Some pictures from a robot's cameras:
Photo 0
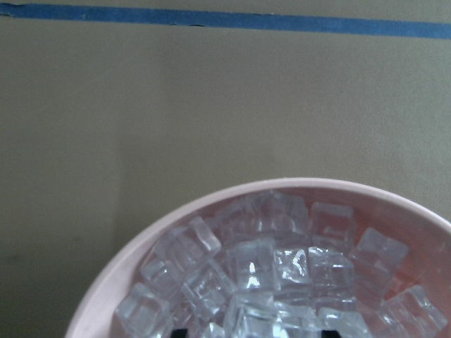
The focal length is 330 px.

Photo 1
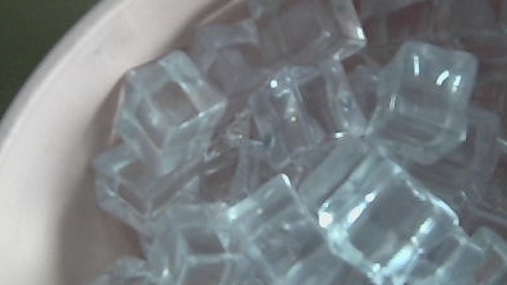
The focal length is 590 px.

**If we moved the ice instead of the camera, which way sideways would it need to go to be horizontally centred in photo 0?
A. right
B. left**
B

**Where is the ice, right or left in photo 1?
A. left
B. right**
B

